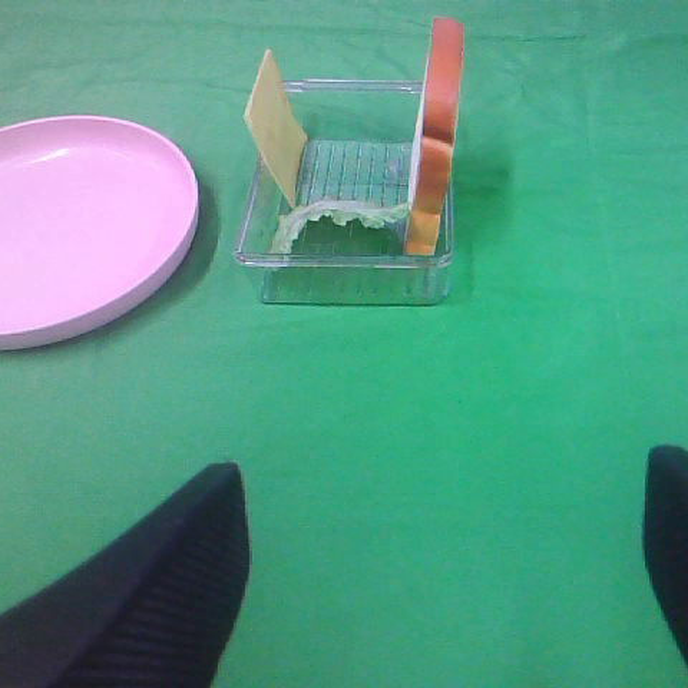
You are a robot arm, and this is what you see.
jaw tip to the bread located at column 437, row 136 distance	32.3 cm
